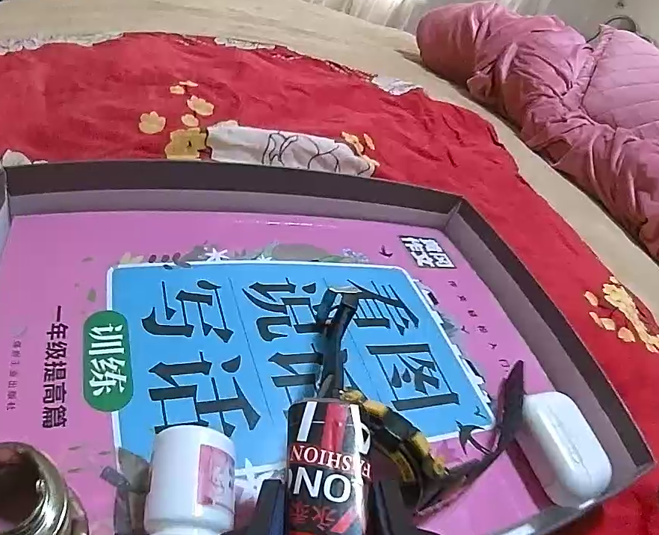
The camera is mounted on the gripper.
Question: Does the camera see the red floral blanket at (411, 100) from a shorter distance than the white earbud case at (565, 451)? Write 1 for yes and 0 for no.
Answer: 0

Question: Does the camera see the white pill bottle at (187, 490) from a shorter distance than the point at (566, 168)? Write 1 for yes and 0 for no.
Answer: 1

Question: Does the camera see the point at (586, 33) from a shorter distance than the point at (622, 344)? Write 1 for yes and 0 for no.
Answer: 0

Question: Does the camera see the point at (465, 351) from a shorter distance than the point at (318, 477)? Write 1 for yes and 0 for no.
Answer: 0

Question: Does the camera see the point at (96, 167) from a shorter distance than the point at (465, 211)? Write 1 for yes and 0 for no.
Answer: 1

